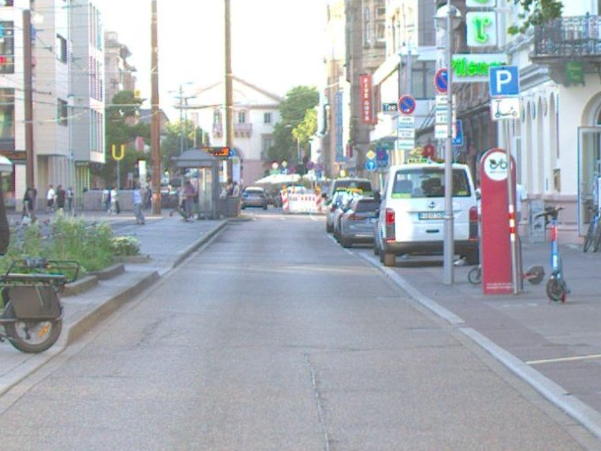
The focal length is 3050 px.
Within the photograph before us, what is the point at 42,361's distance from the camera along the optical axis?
2683 cm

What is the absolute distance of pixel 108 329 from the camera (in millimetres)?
31591

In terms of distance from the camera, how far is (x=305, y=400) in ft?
72.6

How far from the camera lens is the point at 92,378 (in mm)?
24622
